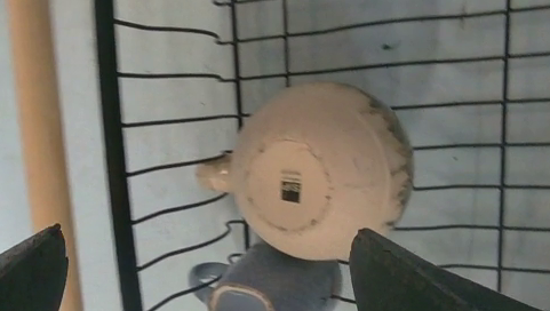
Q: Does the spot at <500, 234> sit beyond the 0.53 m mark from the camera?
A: no
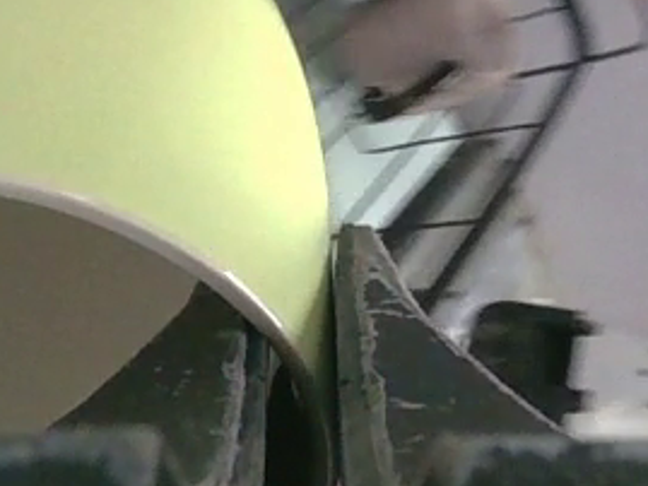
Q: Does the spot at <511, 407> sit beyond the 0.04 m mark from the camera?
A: yes
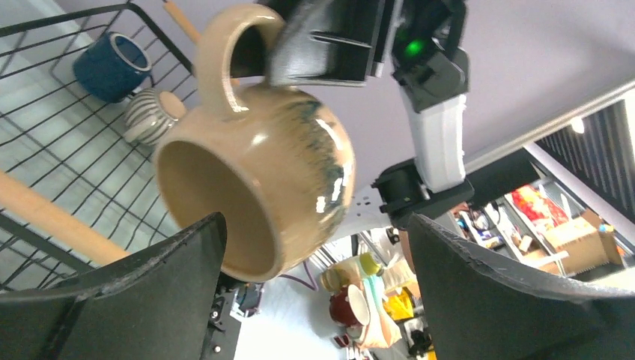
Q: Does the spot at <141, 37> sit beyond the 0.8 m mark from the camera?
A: no
